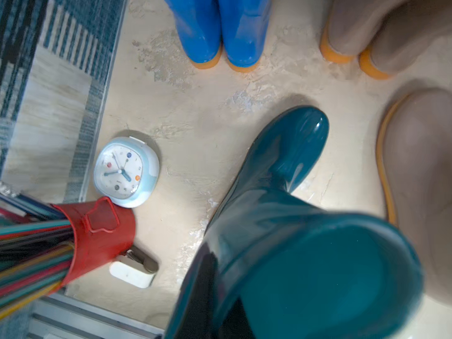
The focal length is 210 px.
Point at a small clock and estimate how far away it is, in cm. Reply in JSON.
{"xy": [127, 164], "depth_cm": 32.8}
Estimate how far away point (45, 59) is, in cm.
31.1
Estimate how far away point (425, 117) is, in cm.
28.1
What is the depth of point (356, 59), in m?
0.324
